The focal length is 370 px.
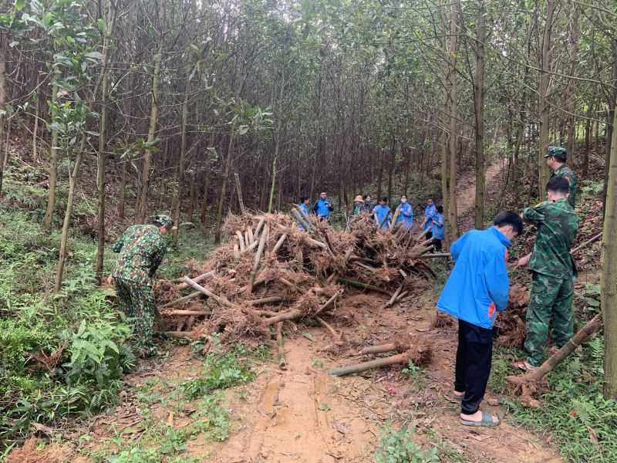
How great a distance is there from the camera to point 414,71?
916 centimetres

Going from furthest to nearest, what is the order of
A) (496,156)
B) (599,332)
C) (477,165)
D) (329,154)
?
1. (329,154)
2. (496,156)
3. (477,165)
4. (599,332)

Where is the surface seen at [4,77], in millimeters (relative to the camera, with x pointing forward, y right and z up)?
(4418, -3656, 1849)

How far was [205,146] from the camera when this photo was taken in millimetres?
15367

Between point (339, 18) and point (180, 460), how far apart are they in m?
5.51

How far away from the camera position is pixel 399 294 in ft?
24.6

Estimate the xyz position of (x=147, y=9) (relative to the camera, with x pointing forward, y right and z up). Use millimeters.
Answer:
(10164, -4446, 6130)

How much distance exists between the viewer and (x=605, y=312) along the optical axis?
316 centimetres

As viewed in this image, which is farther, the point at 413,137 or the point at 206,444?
the point at 413,137

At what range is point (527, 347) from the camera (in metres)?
4.18

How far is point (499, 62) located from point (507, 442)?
34.0 ft

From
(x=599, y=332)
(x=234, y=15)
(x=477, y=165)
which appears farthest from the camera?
(x=234, y=15)

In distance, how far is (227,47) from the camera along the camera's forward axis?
395 inches

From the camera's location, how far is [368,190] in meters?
22.5

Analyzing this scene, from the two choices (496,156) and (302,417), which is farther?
(496,156)

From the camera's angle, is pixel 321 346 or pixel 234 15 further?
pixel 234 15

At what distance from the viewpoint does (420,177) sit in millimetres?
21766

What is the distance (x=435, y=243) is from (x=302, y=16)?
302 inches

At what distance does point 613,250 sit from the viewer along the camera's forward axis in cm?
311

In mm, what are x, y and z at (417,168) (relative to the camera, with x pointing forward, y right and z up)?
(24281, 7208, 4151)

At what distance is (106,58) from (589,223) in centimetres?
937

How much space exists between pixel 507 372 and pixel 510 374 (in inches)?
1.4

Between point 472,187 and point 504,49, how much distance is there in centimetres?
1235
